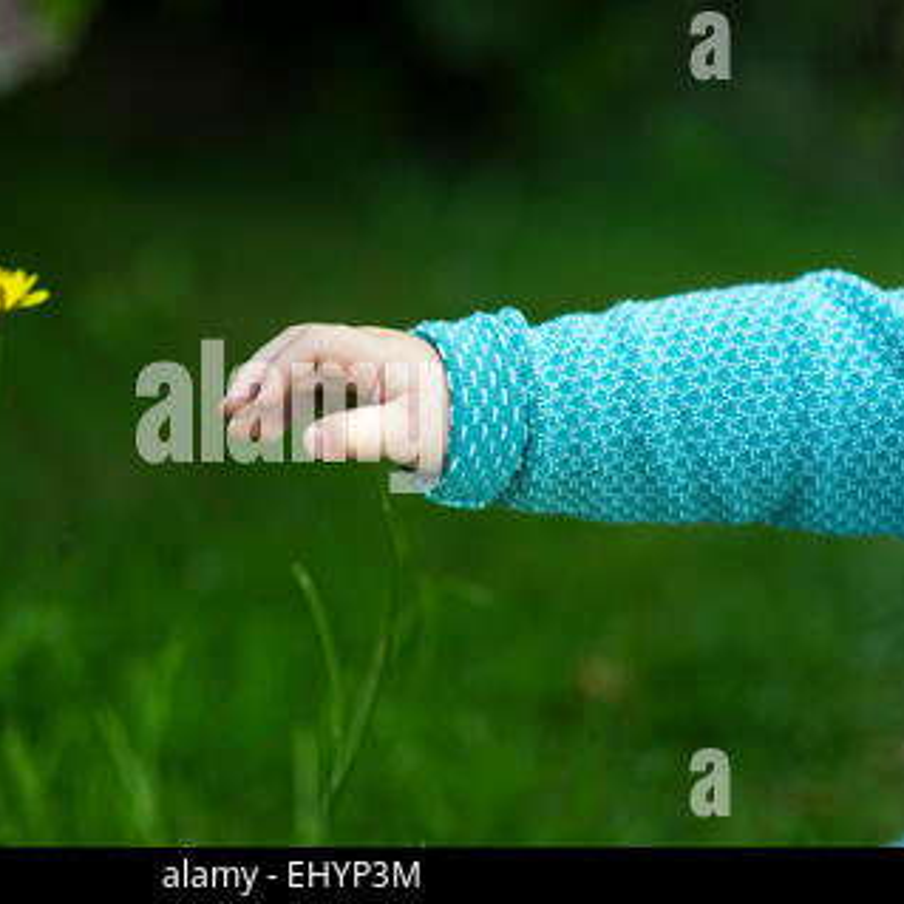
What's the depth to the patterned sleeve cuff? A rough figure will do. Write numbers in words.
Eighty-four centimetres

